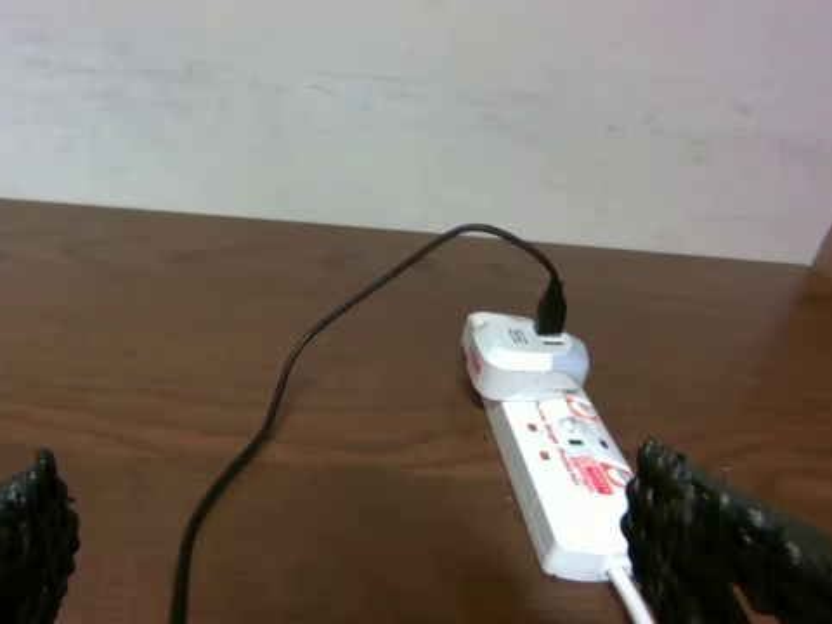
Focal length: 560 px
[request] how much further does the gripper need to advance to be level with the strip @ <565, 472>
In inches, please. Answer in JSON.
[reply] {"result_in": 6.7}
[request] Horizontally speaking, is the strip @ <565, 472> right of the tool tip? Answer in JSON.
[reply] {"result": true}
